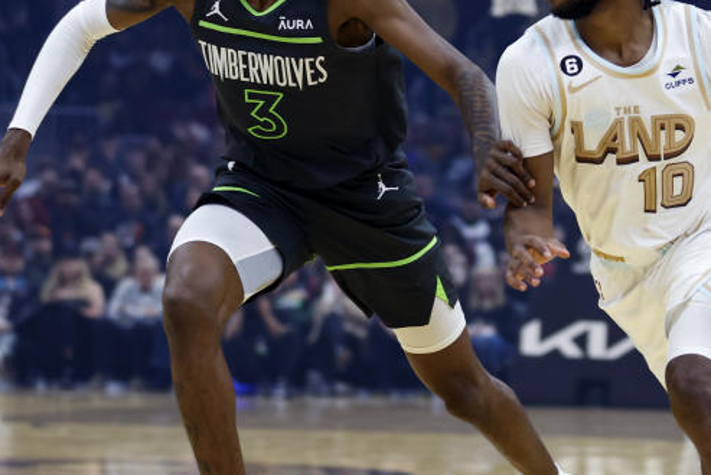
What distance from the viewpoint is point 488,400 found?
16.1ft

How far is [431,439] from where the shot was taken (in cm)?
1068

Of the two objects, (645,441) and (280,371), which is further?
(280,371)

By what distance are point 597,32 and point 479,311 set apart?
971 cm

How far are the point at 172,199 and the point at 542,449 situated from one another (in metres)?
11.7

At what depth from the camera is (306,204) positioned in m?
4.77

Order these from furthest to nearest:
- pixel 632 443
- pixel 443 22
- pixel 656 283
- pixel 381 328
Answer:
pixel 443 22 > pixel 381 328 > pixel 632 443 > pixel 656 283

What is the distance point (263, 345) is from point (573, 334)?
271cm

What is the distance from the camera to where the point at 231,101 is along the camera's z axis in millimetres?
4779

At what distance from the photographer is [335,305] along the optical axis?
14304 mm

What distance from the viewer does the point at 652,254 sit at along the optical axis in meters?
4.45

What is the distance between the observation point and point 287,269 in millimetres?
4722

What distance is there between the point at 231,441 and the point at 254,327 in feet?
33.1

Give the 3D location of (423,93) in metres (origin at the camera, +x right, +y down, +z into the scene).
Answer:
(0.71, -1.51, 18.55)

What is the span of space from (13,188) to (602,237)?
152cm

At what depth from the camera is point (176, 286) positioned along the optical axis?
4.40 meters

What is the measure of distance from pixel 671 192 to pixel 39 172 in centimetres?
1379

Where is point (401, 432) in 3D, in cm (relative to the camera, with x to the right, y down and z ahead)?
(29, 124, 1119)

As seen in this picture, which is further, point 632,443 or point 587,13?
point 632,443

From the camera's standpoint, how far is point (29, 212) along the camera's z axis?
652 inches

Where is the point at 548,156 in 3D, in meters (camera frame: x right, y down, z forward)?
(0.47, -0.20, 4.29)

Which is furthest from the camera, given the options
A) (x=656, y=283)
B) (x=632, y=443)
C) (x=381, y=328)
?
(x=381, y=328)

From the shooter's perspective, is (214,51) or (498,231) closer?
(214,51)
